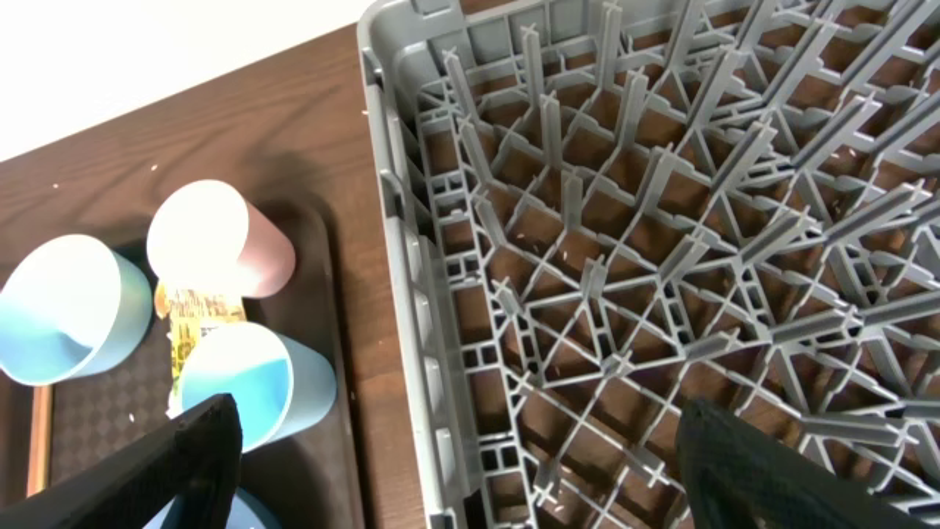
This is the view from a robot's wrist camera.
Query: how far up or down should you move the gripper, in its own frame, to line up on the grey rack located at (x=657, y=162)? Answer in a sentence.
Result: From the hand camera's perspective, the grey rack is offset from the gripper centerline by 10 mm up.
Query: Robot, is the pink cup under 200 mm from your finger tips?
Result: No
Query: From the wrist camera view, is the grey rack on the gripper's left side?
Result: No
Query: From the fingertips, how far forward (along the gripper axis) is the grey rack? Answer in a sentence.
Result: In the pointing direction, the distance still to close between the jaws and the grey rack is 201 mm.
